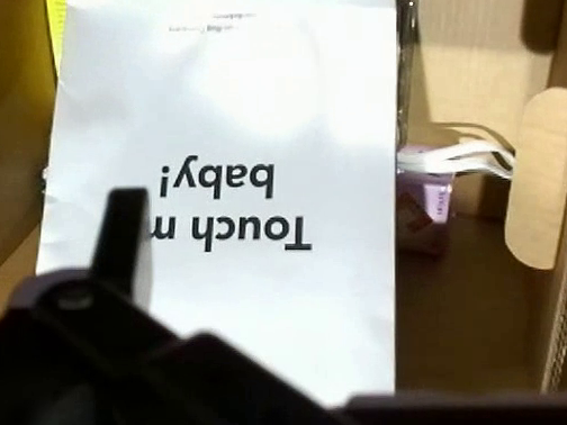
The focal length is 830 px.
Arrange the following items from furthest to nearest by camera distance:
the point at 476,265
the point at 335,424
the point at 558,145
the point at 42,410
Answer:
the point at 476,265 > the point at 558,145 > the point at 42,410 > the point at 335,424

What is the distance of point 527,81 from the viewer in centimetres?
61.6

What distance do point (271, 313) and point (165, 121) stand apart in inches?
5.79

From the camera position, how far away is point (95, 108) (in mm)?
556

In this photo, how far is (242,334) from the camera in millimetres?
509

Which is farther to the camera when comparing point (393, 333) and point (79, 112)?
point (79, 112)

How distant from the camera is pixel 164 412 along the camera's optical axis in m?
0.090

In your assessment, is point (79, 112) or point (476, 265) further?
point (476, 265)

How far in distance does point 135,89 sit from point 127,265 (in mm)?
446

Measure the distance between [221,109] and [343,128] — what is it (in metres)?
0.084

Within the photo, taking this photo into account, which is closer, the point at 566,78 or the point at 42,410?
the point at 42,410

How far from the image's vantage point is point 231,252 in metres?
0.522

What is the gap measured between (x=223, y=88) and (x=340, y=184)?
105 mm

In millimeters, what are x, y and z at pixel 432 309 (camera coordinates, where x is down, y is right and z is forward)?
(68, 105, 603)

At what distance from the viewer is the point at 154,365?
0.094 m

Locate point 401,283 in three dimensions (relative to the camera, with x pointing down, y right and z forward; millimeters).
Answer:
(52, 86, 626)

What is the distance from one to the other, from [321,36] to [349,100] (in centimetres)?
5.0

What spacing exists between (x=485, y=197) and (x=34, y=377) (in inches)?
23.66

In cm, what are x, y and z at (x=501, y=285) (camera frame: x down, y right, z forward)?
(5.2, 15.8, 62.4)

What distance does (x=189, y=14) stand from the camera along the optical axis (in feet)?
1.836

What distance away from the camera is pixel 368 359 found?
1.597 ft

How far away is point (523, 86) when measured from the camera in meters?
0.619

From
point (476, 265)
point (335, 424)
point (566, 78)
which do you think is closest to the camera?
point (335, 424)
